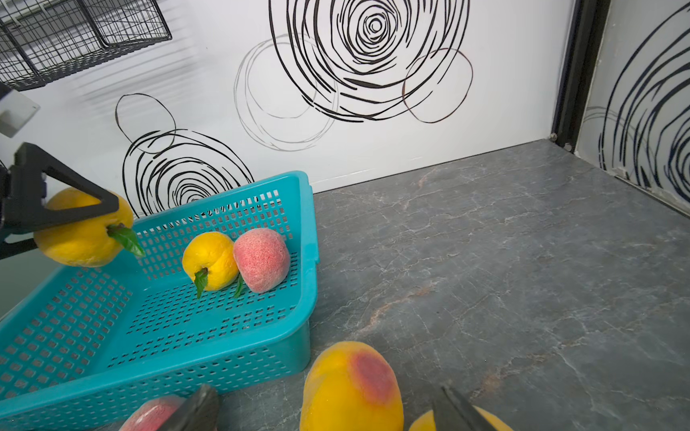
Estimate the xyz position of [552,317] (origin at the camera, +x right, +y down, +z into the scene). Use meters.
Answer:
(0.189, 0.087, 0.260)

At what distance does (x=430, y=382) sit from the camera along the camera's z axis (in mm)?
237

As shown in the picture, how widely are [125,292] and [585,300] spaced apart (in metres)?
0.58

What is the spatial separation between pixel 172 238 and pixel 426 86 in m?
0.50

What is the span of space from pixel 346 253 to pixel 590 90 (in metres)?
0.48

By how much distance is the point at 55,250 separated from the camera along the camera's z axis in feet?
0.73

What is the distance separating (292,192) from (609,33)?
0.52 metres

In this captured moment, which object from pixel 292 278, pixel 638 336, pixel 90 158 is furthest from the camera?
pixel 90 158

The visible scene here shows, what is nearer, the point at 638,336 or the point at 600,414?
the point at 600,414

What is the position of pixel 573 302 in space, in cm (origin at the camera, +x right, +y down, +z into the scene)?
(21.3, 7.5, 26.7)

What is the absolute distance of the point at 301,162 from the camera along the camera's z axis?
0.57m

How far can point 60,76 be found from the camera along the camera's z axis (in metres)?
0.42

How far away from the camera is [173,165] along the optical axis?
0.57 m

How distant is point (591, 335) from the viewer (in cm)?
24.1

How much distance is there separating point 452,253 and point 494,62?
34.7cm

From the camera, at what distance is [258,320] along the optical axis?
0.32m

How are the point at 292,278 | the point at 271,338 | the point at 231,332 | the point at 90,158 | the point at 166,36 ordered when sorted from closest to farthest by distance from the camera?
the point at 271,338 → the point at 231,332 → the point at 292,278 → the point at 166,36 → the point at 90,158

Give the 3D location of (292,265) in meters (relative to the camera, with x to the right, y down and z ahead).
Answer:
(-0.079, 0.068, 0.389)

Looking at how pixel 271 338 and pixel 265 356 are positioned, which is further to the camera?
pixel 265 356

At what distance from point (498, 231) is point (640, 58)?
300mm

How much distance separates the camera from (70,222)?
0.21 meters

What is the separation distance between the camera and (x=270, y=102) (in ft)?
1.68

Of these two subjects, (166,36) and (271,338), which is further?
(166,36)
